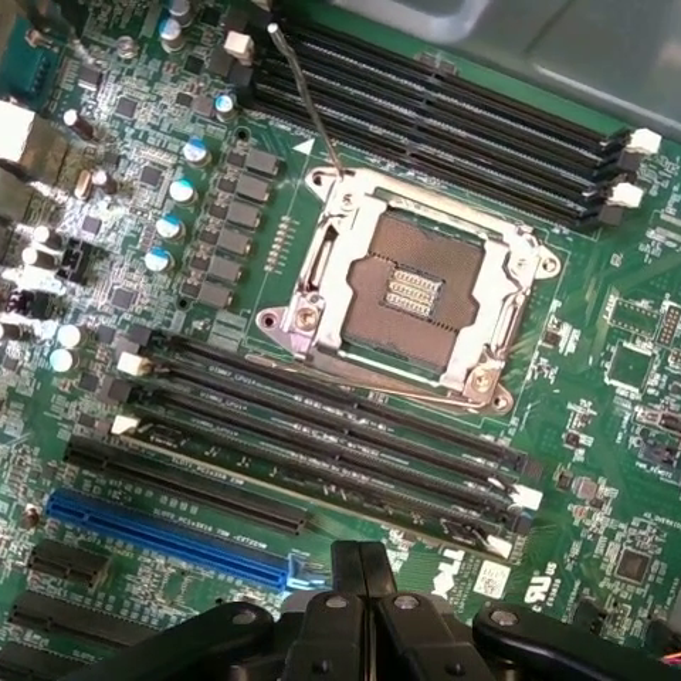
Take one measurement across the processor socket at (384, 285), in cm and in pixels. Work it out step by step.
Real span: about 8.4 cm
Edge pixels: (306, 258), (515, 332)
Span in the image = sqrt((515 - 306)^2 + (332 - 258)^2) = 222 px
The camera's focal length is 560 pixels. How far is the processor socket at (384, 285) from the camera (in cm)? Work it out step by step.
Distance from the camera = focal length * real span / span in the image = 560 * 8.4 / 222 = 21.2 cm
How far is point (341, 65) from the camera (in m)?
0.205
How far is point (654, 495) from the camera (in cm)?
22.1
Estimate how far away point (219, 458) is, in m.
0.204
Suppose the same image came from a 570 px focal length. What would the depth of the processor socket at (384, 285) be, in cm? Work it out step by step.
Distance from the camera = focal length * real span / span in the image = 570 * 8.4 / 222 = 21.6 cm
